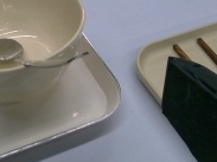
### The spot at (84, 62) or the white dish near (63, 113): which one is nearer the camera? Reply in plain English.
Checking the spot at (84, 62) against the white dish near (63, 113), the one with less depth is the white dish near (63, 113).

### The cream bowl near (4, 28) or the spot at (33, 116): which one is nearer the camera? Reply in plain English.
Checking the cream bowl near (4, 28) against the spot at (33, 116), the one with less depth is the spot at (33, 116).

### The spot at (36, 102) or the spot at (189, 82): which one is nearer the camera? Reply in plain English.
Checking the spot at (36, 102) against the spot at (189, 82), the one with less depth is the spot at (189, 82).

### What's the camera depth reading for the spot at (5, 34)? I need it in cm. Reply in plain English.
From the viewpoint of this photo, the spot at (5, 34) is 23.7cm away.

